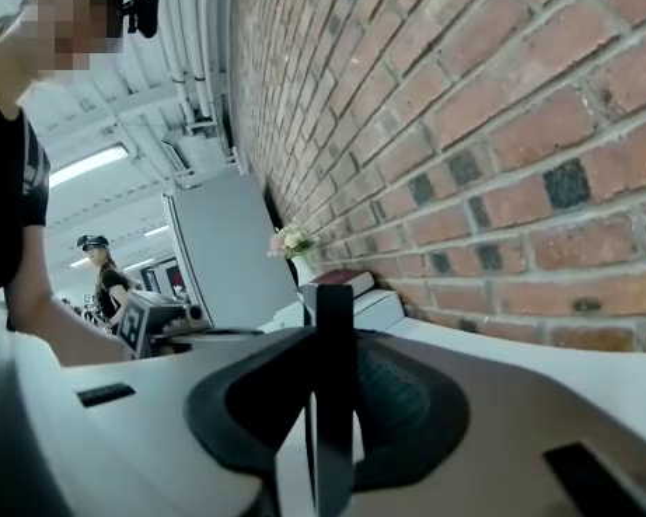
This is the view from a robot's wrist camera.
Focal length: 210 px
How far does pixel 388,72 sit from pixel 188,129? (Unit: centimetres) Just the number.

242.4

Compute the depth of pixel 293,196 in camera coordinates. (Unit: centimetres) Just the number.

87.1

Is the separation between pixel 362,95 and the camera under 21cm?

no

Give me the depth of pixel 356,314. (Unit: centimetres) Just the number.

41.7

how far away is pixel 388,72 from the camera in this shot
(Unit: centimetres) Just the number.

22.8

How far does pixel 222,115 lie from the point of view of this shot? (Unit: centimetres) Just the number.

198.0

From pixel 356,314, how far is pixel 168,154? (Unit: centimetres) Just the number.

316.8

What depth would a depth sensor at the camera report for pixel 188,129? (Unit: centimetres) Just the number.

176.8

